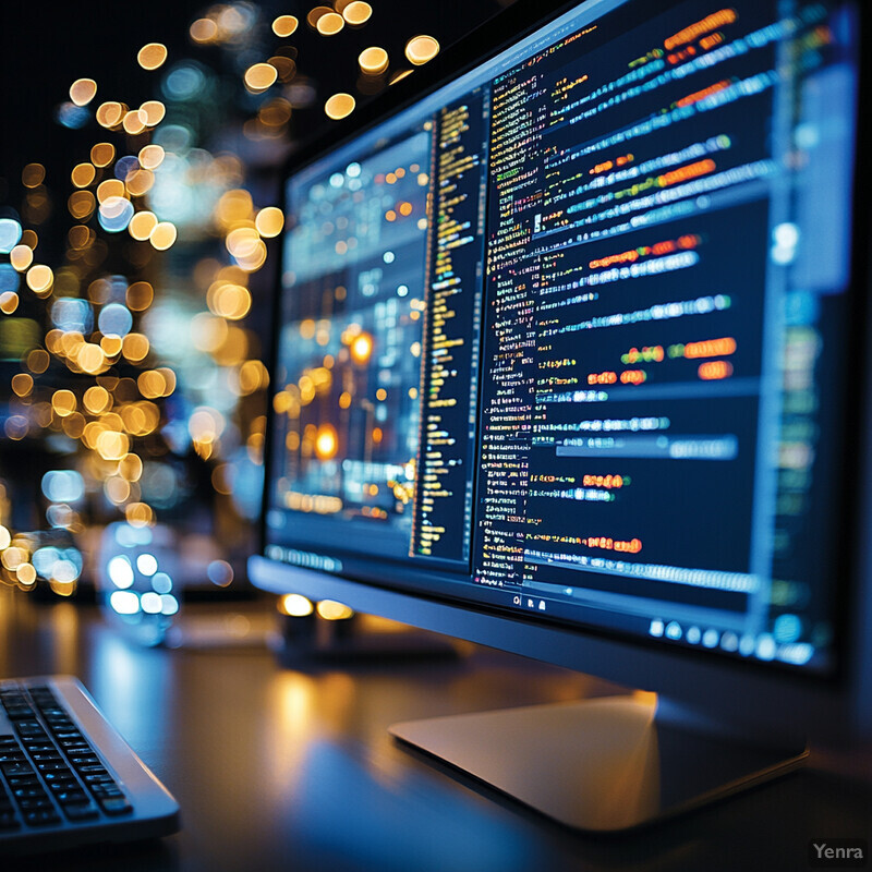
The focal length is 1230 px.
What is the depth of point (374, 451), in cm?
82.2
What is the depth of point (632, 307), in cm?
62.2
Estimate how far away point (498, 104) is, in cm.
72.8
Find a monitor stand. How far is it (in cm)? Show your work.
Pixel: (596, 760)
Edges: (390, 730), (799, 763)
Apparent size = √((799 − 390)² + (763 − 730)²) = 410 px
Physical size ≈ 23.0 cm
Depth = focal length × physical size ÷ apparent size = 1230 × 23.0 ÷ 410 = 69.0 cm
